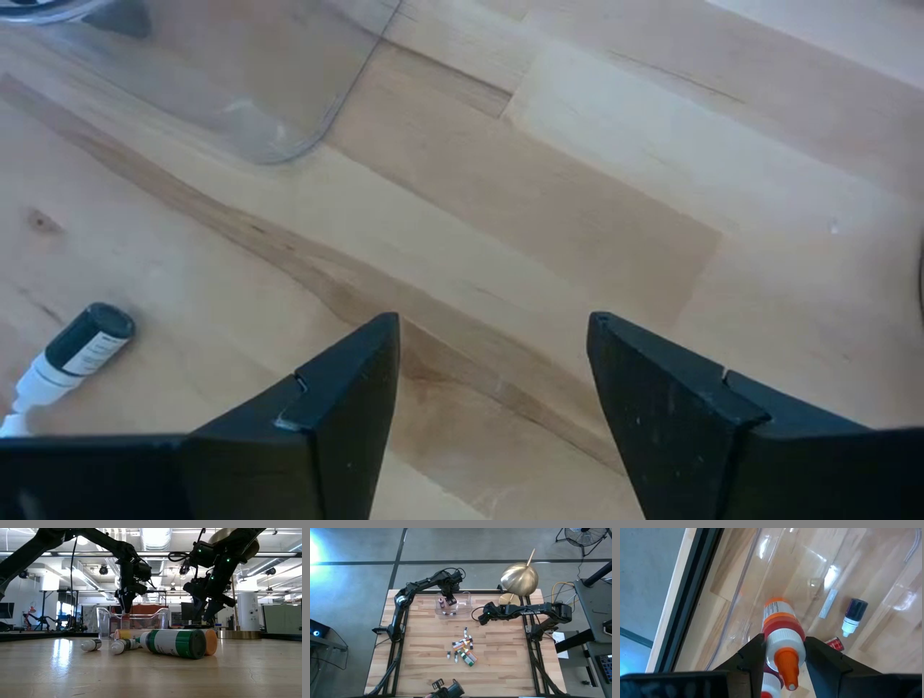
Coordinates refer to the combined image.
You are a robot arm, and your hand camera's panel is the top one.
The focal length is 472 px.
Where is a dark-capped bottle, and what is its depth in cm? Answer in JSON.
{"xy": [72, 355], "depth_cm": 17.3}
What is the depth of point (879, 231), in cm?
17.2
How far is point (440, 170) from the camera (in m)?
0.193
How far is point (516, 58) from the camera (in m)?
0.200
